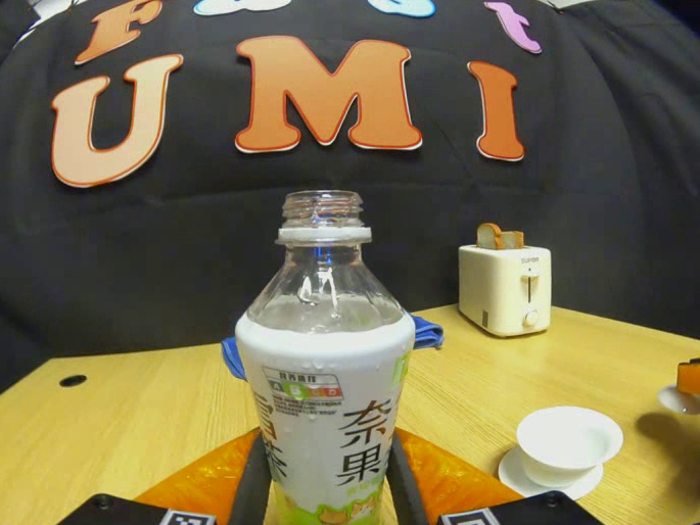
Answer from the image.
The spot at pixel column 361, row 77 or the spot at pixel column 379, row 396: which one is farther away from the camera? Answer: The spot at pixel column 361, row 77.
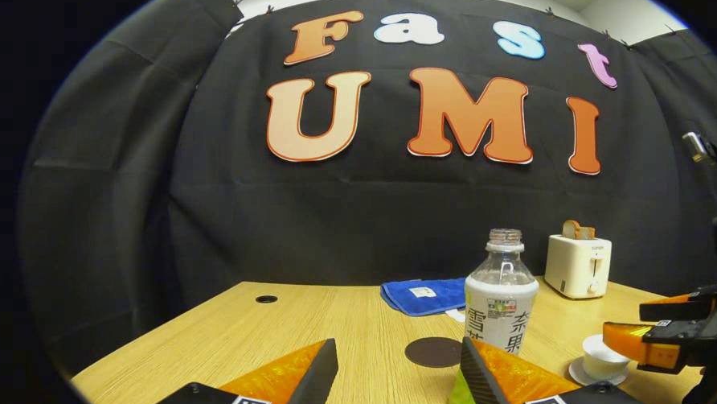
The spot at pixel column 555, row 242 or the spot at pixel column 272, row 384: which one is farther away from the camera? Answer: The spot at pixel column 555, row 242.
